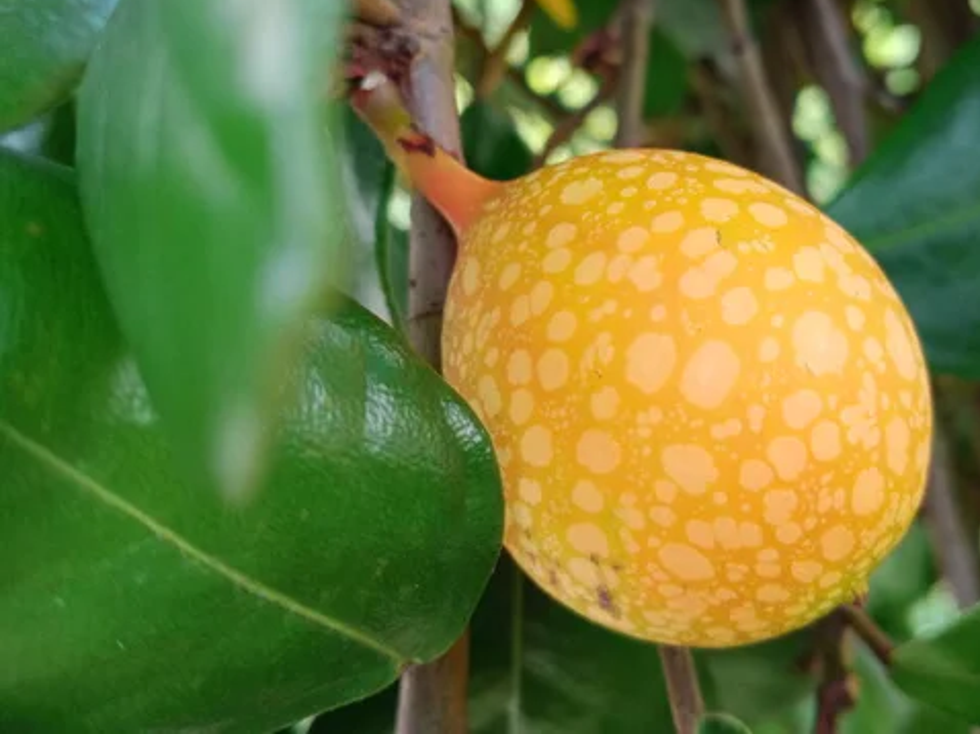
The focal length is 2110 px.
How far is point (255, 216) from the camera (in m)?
0.142
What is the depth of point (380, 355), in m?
0.196
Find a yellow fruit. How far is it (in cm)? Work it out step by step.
Location: (685, 394)
Edges: (402, 144), (845, 599)
Size in the image = √((845 − 402)² + (599 − 144)²) = 635 px
Physical size ≈ 6.0 cm
Distance = focal length × physical size / size in the image = 2110 × 6.0 / 635 = 19.9 cm
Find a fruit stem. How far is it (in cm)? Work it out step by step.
Location: (421, 154)
Edges: (357, 85), (476, 218)
Size in the image = √((476 − 357)² + (218 − 85)²) = 178 px
Physical size ≈ 1.8 cm
Distance = focal length × physical size / size in the image = 2110 × 1.8 / 178 = 21.3 cm
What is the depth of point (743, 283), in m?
0.200
